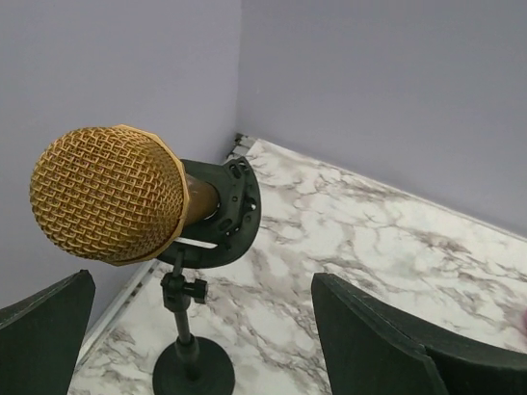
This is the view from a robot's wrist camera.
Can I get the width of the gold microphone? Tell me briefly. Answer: For the gold microphone, the width is 48 millimeters.
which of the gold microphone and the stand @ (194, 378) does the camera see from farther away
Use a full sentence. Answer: Ranking the gold microphone and the stand @ (194, 378) by depth, the farther comes out as the stand.
